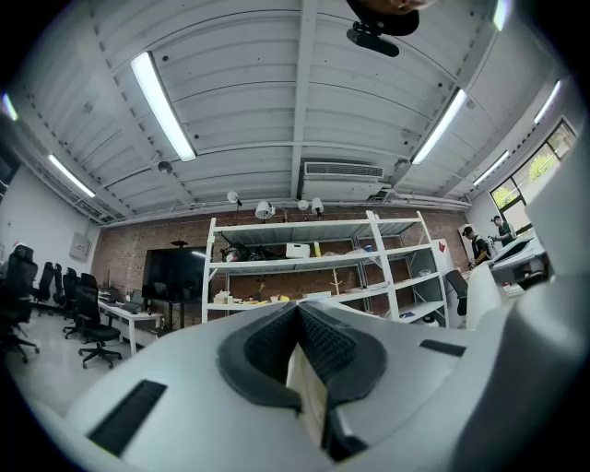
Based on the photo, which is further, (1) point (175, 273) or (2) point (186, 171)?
(2) point (186, 171)

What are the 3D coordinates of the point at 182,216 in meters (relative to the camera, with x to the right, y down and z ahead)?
(-2.098, -0.365, 2.150)

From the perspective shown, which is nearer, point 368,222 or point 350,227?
point 368,222

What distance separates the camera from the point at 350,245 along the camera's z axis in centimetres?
215.4

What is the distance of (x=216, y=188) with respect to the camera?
7.214 ft

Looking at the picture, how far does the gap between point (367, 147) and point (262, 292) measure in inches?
93.65

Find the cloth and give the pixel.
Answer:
[305, 388]

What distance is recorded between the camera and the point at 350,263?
186.0 centimetres

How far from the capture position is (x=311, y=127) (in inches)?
56.36

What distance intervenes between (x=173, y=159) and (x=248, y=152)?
3.757 ft

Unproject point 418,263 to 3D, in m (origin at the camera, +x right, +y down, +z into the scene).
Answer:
(2.001, 0.448, 1.817)

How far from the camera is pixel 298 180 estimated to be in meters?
2.133

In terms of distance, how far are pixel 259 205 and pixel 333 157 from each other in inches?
50.65

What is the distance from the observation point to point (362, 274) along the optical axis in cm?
192.1

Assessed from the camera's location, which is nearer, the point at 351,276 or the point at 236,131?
the point at 236,131

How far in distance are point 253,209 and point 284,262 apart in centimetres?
134.5

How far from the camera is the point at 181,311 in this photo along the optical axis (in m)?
1.345

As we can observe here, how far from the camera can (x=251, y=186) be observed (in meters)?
2.283
